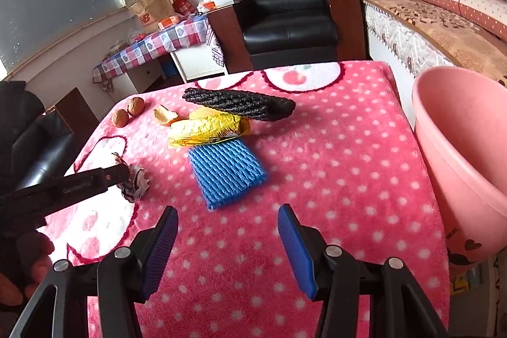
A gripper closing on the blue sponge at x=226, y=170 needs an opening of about 0.06 m.
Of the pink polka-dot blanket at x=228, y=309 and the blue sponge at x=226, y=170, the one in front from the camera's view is the pink polka-dot blanket.
